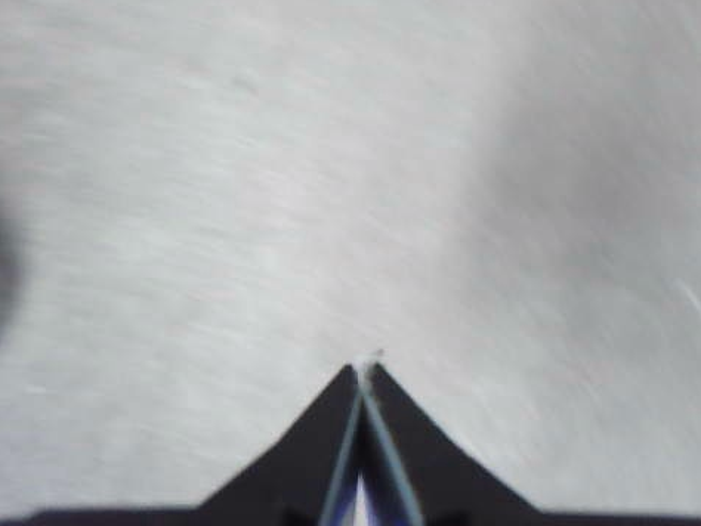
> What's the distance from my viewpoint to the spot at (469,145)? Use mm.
328
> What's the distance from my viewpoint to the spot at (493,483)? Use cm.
8.6
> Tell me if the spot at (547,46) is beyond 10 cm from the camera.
Yep.
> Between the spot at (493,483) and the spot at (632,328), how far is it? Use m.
0.259
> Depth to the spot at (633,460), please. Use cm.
30.7
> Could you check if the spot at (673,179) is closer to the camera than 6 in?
Nope.
